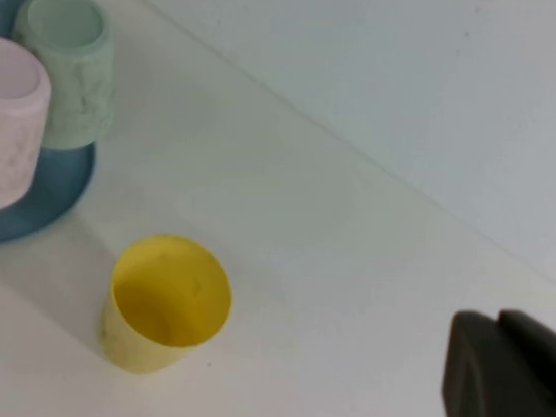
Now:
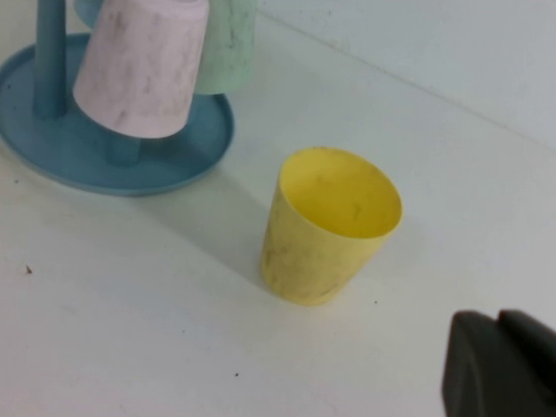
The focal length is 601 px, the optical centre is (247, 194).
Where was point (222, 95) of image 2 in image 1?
hidden
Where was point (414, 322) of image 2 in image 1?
[242, 384]
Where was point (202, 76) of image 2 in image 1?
[52, 137]
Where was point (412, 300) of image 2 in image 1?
[245, 361]
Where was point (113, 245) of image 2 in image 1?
out of view
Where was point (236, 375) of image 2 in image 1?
out of view
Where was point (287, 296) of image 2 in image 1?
[120, 365]
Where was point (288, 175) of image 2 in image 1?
[126, 262]
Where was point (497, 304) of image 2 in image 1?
[323, 362]
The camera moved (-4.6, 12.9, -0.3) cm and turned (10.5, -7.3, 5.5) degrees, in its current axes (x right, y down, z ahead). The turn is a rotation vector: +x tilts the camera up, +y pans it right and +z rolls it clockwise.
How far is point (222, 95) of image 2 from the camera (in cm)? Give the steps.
Match in image 1: hidden, so can't triangulate
Depth ≈ 52.8 cm
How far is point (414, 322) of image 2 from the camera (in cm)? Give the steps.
Match in image 1: (242, 384)
Lens distortion: small
Corrected for the turn = (242, 384) rotated by (-10.5, 7.3, -5.5) degrees = (347, 512)
Disparity in y = 512 - 322 = 190 px
Pixels from centre = 512 - 194 = 318 px
Depth = (focal length × move down - pixels from centre × move ahead) / disparity = (601 × 12.9 - 318 × (-0.3)) / 190 = (7752.9 - (-95.4)) / 190 = 7848.3 / 190 = 41.3 cm
